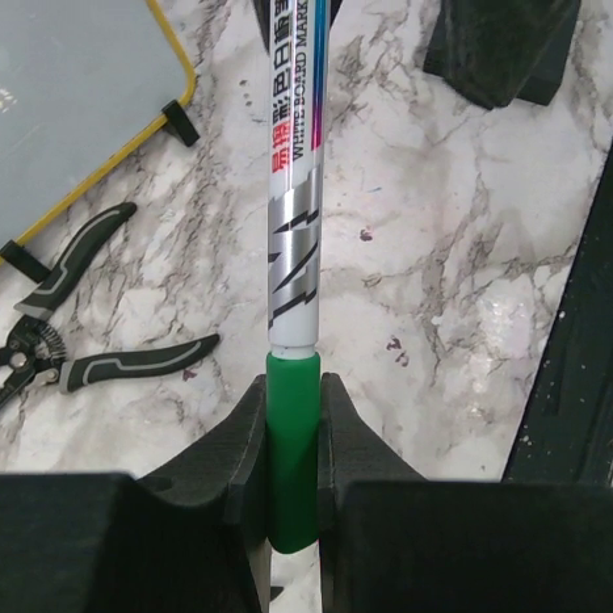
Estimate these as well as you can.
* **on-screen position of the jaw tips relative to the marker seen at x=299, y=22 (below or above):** below
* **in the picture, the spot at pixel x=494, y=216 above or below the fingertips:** above
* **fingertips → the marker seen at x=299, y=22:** 9.4cm
